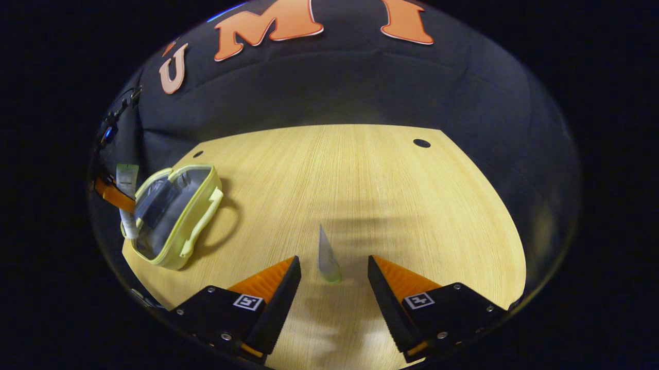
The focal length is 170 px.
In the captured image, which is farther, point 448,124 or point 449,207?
point 448,124

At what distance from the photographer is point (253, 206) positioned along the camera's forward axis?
0.299 m

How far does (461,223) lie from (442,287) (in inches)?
8.60

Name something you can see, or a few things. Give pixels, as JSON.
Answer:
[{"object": "suitcase", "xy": [175, 216]}]

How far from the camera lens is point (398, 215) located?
9.86 inches

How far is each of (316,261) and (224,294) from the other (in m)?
0.158

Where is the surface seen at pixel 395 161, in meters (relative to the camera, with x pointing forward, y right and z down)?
(0.357, 0.151, -0.074)

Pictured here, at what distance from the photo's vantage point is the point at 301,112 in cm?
49.8

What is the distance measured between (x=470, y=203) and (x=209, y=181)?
52.9 centimetres

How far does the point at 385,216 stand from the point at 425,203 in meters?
0.083

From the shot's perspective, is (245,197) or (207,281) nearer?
(207,281)

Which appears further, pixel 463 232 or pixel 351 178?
pixel 351 178

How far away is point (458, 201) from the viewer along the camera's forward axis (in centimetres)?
25.1

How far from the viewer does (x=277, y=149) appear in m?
0.454

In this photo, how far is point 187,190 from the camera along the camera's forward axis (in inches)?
13.59

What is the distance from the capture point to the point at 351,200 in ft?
0.938

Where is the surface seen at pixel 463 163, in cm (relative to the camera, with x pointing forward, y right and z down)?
(33.4, 36.3, -8.3)

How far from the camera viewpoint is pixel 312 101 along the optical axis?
459mm
